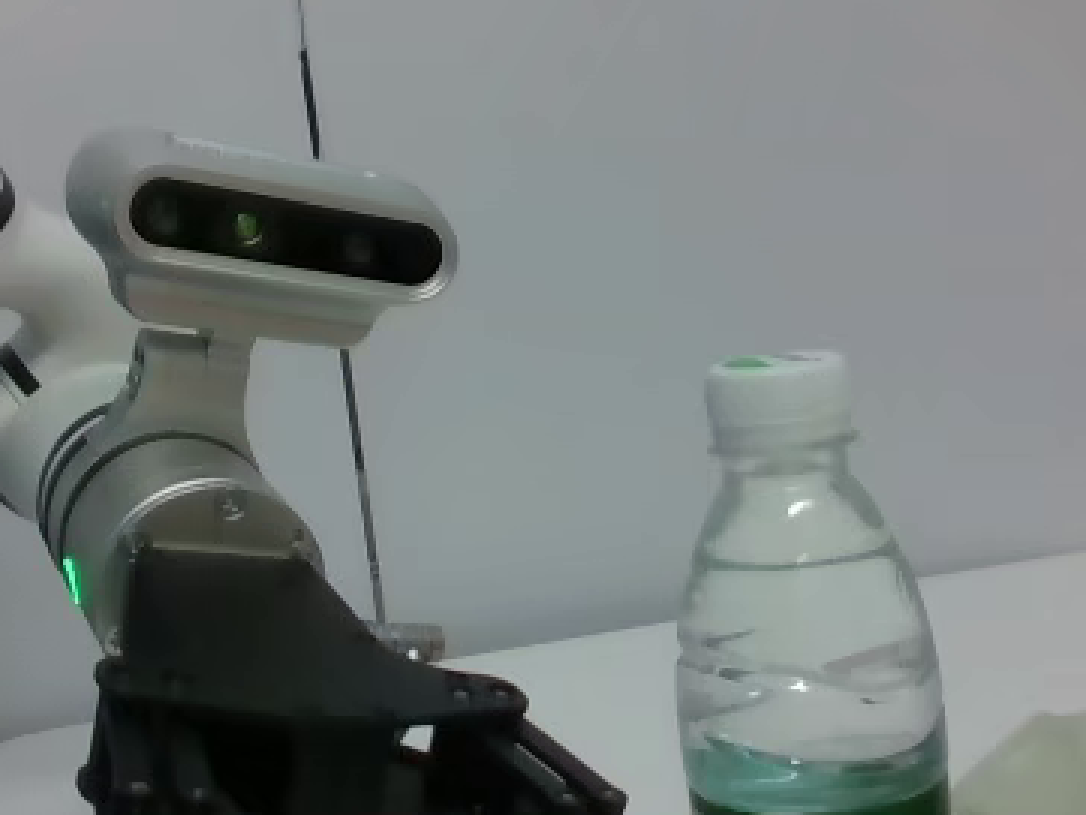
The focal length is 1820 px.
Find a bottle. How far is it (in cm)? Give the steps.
Position in the image: (828, 780)
Edges: (685, 764), (945, 740)
Span in pixels = √((945 - 685)² + (764 - 740)²) = 261 px
True span ≈ 5.8 cm
Depth = focal length · true span / span in pixels = 1820 · 5.8 / 261 = 40.4 cm
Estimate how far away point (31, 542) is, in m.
0.838
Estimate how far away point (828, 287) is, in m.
0.889
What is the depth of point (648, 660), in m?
0.819
